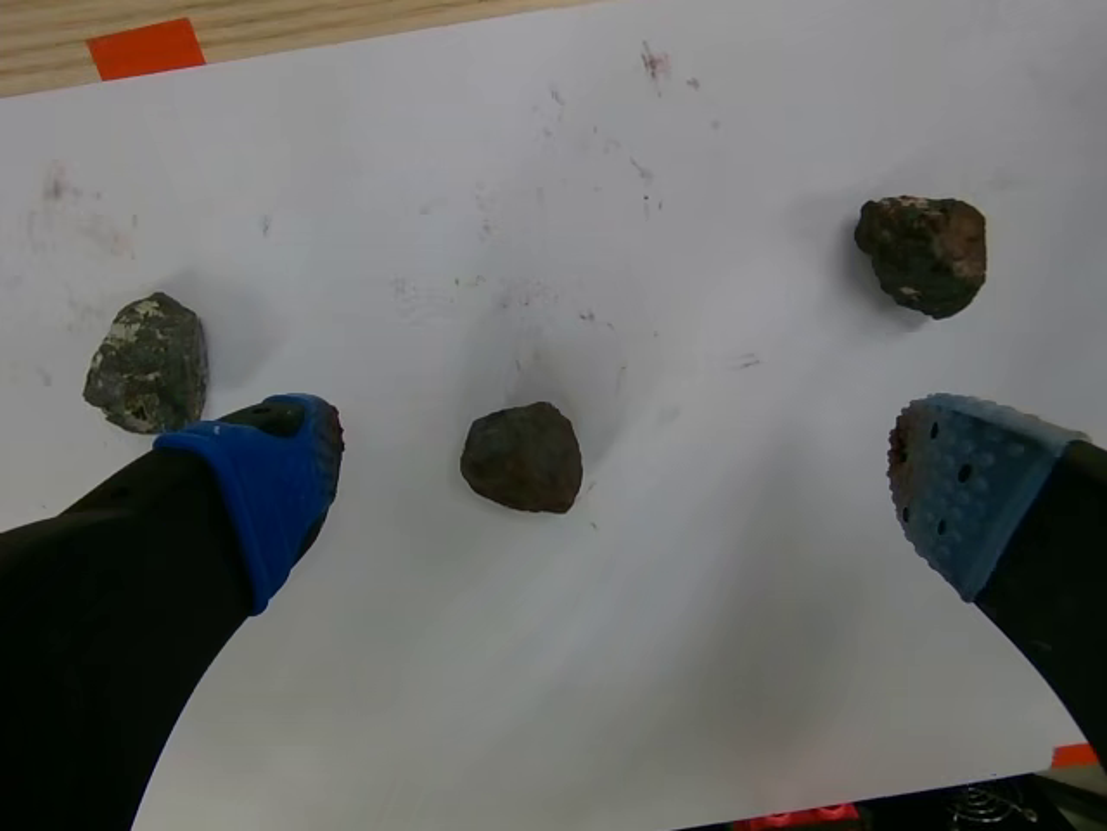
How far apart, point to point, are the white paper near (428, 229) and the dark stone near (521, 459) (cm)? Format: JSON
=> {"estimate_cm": 5.1}
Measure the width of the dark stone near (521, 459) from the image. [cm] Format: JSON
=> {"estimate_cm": 2.4}
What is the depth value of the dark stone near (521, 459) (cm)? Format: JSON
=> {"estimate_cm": 13.5}
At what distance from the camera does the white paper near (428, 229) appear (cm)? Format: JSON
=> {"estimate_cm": 13.8}
